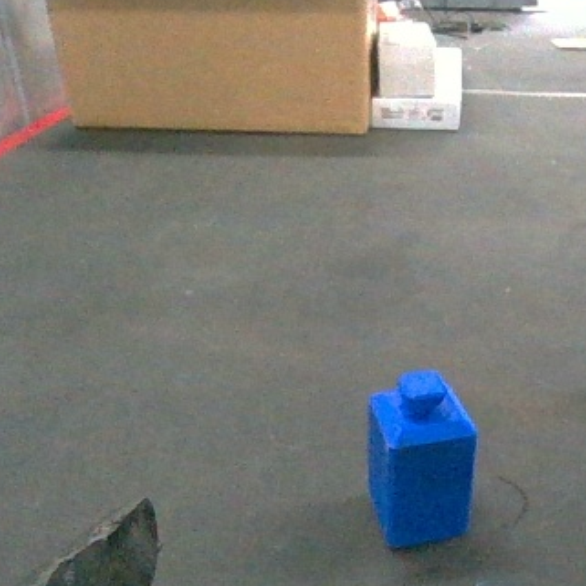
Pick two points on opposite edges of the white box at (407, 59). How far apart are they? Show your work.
True size ≈ 8.3 cm
Edge pixels: (378, 59), (433, 59)
Size in pixels = 433 − 378 = 55 px
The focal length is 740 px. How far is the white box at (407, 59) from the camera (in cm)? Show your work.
Distance = focal length × true size ÷ size in pixels = 740 × 8.3 ÷ 55 = 111.7 cm
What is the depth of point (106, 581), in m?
0.087
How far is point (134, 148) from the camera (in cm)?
104.0
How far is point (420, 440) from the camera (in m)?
0.354
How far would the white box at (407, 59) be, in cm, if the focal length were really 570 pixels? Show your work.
Distance = focal length × true size ÷ size in pixels = 570 × 8.3 ÷ 55 = 86.0 cm
